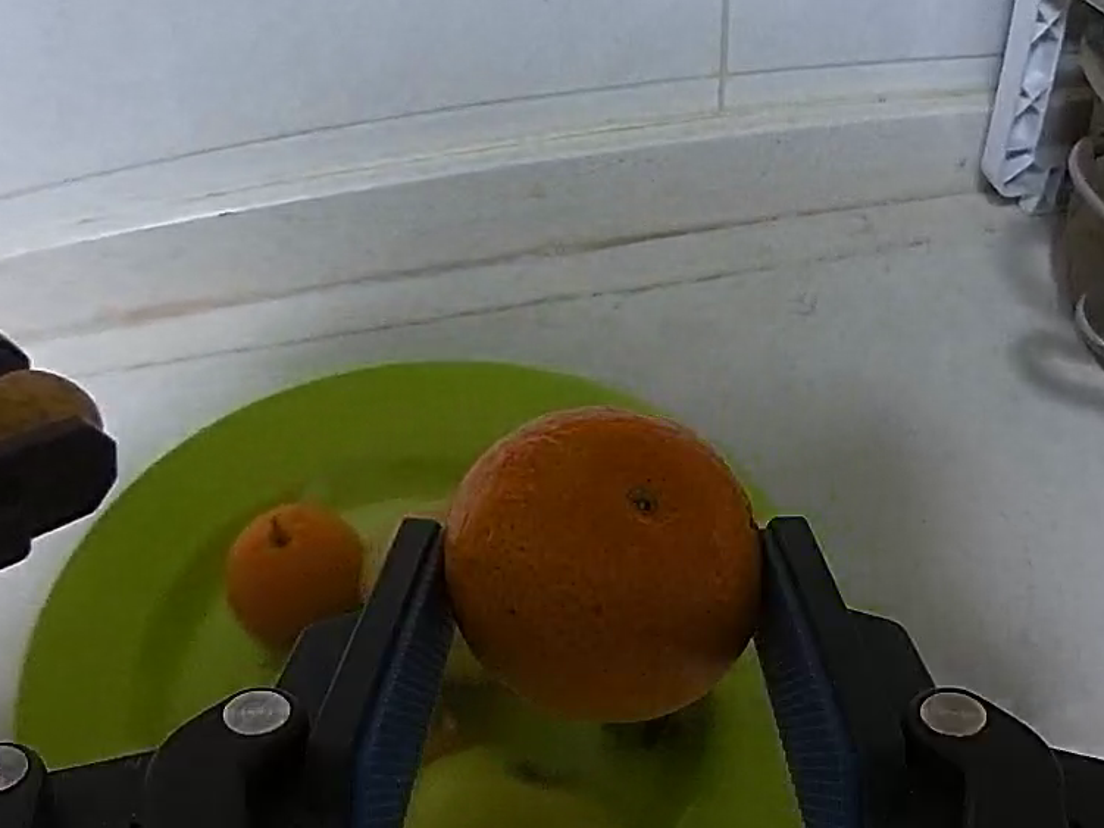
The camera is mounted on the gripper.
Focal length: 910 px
What width must the gripper clear to close on the small orange located at x=601, y=549? No need to be exact. Tell me briefly.
Probably around 0.04 m.
The lime-green plate or the small orange located at x=601, y=549: which one is farther away from the camera? Tell me briefly.
I think the lime-green plate.
